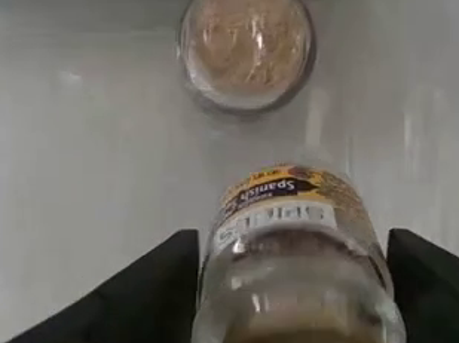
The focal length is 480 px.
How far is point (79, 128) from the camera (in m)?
0.18
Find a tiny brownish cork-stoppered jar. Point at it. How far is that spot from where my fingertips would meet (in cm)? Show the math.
Where the fingertips would meet: at (298, 254), depth: about 11.0 cm
Tiny brownish cork-stoppered jar: at (297, 324), depth: about 7.8 cm
Ahead = object depth - fingertip depth = 7.8 - 11.0 = -3.2 cm
Right of the fingertips: about -0.3 cm
Down from the fingertips: about 0.6 cm
Distance = sqrt(ahead^2 + right^2 + down^2) = sqrt((-3.2)^2 + (-0.3)^2 + 0.6^2) = 3.3 cm
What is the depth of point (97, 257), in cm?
18.4
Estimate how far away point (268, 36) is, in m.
0.12
